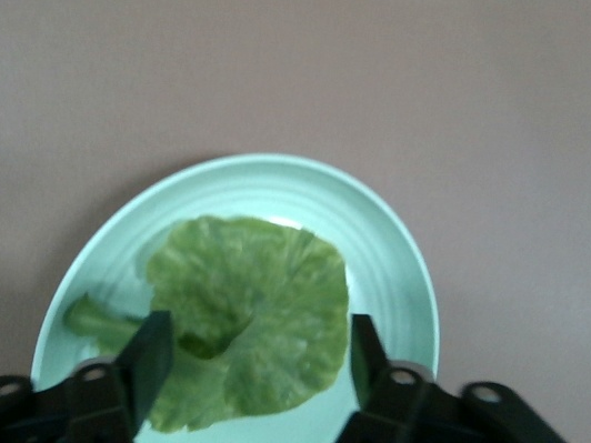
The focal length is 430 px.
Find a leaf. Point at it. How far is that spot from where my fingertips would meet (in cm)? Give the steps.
Where the fingertips would meet: pixel (260, 344), depth ≈ 16.4 cm
Leaf: pixel (251, 304), depth ≈ 18.9 cm
Forward = object depth - fingertip depth = 18.9 - 16.4 = 2.5 cm
Right of the fingertips ≈ -0.6 cm
Down from the fingertips ≈ -0.8 cm
Distance = √(forward² + right² + down²) = √(2.5² + (-0.6)² + (-0.8)²) = 2.7 cm
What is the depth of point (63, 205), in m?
0.20
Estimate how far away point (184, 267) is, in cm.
18.3
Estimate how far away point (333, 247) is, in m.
0.22
